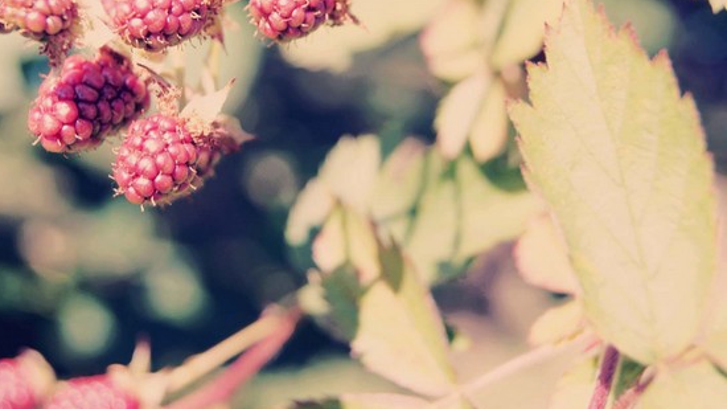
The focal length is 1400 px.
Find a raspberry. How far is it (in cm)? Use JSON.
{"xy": [86, 102], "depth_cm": 22.5}
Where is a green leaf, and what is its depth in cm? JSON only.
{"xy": [621, 180], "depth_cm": 21.3}
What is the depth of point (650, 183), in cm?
21.3
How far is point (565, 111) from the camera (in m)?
0.215
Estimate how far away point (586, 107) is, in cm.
21.4
